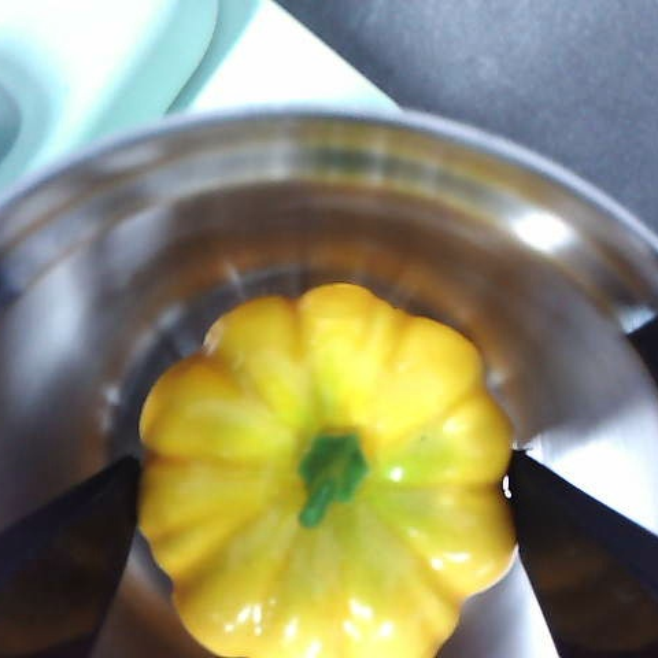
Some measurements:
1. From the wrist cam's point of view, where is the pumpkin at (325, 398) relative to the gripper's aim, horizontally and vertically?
0.0 centimeters left, 2.1 centimeters up
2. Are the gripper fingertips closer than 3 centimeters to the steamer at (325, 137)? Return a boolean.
False
